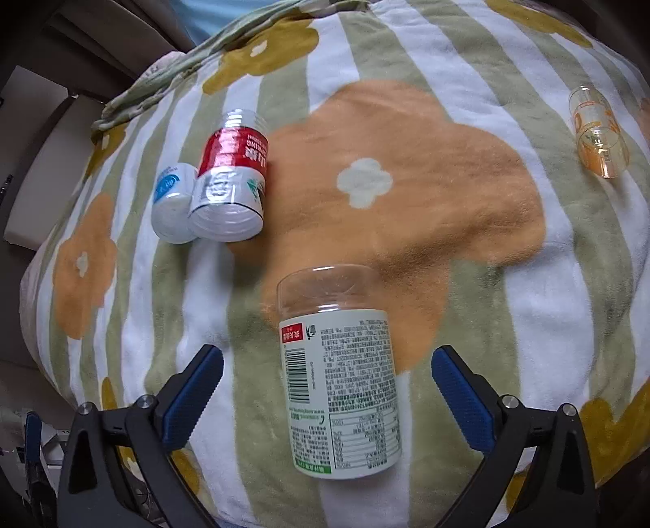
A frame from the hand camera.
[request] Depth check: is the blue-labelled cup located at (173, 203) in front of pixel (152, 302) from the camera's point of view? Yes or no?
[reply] yes
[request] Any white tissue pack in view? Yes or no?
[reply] no
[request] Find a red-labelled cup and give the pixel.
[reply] (234, 179)
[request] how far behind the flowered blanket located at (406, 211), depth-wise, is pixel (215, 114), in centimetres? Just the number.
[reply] 12.8
